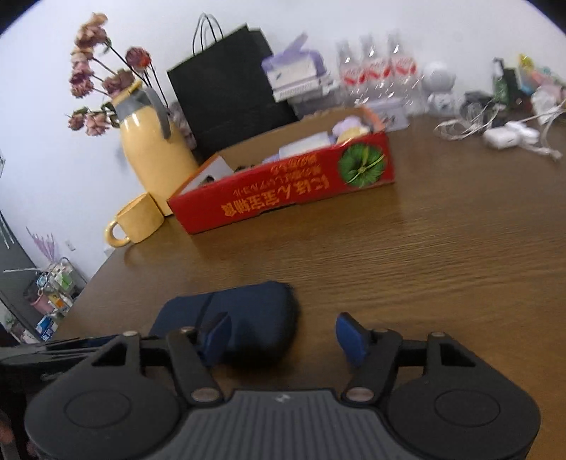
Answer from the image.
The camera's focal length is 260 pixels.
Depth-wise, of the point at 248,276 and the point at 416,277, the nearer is the point at 416,277.
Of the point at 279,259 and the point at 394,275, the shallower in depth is the point at 394,275.
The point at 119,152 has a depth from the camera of 78.5 centimeters.
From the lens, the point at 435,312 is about 15.6 centimeters away.
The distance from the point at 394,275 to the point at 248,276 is 14.4 centimeters.
